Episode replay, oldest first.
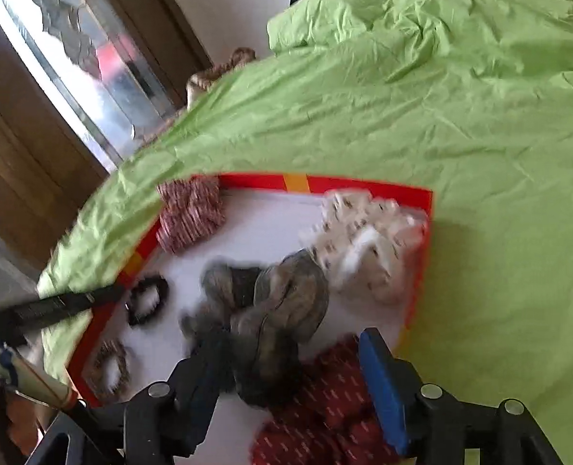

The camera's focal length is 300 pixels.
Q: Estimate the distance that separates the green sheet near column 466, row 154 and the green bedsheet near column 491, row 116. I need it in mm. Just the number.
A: 90
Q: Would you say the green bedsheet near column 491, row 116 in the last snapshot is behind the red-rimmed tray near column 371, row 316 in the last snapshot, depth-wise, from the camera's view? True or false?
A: True
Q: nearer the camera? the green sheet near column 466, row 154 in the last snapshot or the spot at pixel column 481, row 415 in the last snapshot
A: spot at pixel column 481, row 415 in the last snapshot
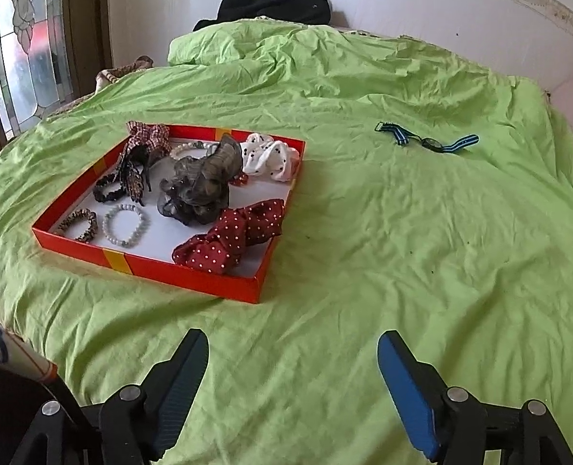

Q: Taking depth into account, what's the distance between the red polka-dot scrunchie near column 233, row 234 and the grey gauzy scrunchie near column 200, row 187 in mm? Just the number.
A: 64
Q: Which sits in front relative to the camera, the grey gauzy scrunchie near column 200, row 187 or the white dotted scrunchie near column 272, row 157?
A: grey gauzy scrunchie
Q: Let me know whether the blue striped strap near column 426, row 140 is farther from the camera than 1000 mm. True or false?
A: False
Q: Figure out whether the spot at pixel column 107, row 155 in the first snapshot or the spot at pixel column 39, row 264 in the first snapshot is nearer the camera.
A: spot at pixel column 39, row 264 in the first snapshot
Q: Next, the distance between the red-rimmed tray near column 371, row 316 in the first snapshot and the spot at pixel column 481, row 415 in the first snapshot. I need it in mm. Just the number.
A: 121
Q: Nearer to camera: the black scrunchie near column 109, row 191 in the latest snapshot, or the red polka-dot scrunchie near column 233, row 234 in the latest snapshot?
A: red polka-dot scrunchie
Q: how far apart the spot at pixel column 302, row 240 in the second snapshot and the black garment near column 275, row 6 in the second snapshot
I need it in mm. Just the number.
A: 781
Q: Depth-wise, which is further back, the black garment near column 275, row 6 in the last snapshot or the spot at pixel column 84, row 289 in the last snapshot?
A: black garment near column 275, row 6 in the last snapshot
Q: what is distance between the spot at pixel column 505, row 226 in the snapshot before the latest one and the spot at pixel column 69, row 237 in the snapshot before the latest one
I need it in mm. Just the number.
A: 673
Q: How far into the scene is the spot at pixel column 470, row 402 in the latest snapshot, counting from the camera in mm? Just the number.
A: 61
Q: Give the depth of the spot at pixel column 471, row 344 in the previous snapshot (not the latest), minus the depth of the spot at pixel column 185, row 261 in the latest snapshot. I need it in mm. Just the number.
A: -83
